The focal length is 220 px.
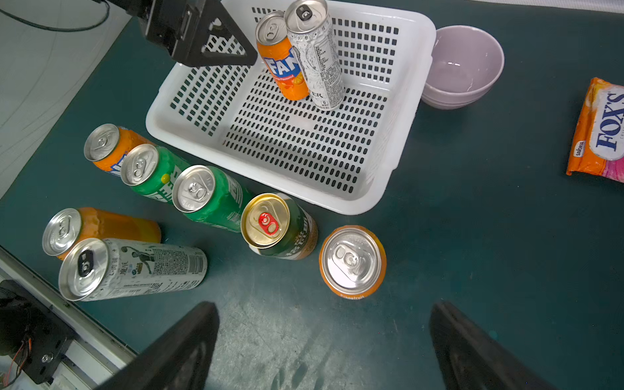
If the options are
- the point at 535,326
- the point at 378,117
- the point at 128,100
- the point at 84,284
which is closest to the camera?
the point at 84,284

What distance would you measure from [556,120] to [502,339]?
0.992ft

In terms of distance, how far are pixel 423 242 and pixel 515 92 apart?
0.900 feet

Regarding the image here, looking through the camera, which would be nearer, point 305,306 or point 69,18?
point 305,306

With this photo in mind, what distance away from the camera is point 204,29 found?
0.23 meters

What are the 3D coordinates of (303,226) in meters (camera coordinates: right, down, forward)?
(-0.009, 0.033, 0.261)

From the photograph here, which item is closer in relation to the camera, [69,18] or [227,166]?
[227,166]

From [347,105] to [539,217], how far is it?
1.031 ft

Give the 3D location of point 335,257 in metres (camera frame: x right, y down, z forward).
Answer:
(0.022, 0.055, 0.211)

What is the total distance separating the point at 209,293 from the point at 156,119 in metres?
0.25

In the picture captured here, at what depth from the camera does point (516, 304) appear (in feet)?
0.87

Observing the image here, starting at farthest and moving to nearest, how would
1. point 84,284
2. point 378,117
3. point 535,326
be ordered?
point 378,117 → point 535,326 → point 84,284

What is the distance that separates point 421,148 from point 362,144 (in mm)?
91

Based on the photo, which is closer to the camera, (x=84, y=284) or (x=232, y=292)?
(x=84, y=284)

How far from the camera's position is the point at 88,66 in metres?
0.58

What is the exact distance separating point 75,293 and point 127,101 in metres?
0.45

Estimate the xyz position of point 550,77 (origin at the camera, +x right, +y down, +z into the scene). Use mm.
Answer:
(378, -174, 336)

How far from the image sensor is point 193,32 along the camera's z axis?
22.7 centimetres

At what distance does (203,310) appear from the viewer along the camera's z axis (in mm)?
89

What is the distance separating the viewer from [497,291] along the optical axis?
27.3 centimetres

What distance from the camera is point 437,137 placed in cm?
34.5

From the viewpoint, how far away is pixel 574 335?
0.25 meters

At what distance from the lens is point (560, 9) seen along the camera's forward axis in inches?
14.42
